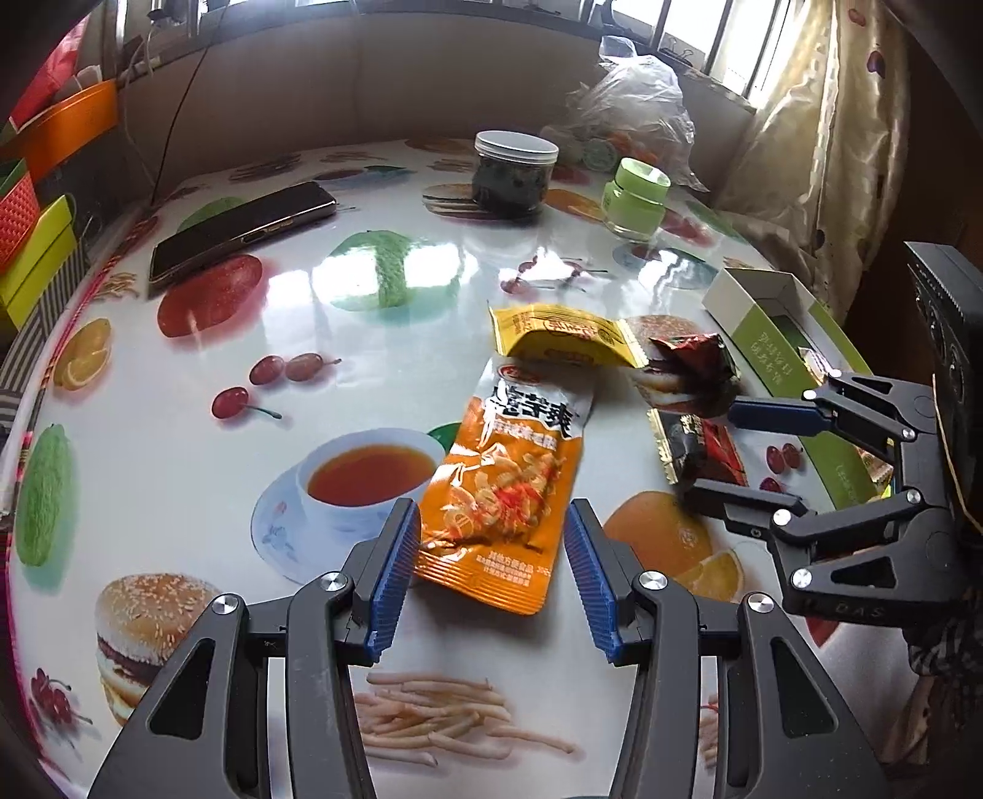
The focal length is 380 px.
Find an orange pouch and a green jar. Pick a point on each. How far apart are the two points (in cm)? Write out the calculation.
Orange pouch: at (493, 506), depth: about 13.5 cm
Green jar: at (633, 201), depth: about 26.9 cm
Gap in the image plane: about 24.7 cm
Depth gap = 26.9 - 13.5 = 13.4 cm
Straight-line distance = sqrt(gap in the image plane^2 + depth gap^2) = sqrt(24.7^2 + 13.4^2) = 28.1 cm
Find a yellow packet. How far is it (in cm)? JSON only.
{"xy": [537, 331], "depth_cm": 17.5}
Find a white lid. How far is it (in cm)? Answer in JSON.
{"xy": [507, 145], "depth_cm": 24.3}
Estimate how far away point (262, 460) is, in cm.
13.8
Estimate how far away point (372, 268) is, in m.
0.217
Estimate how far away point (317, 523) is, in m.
0.128
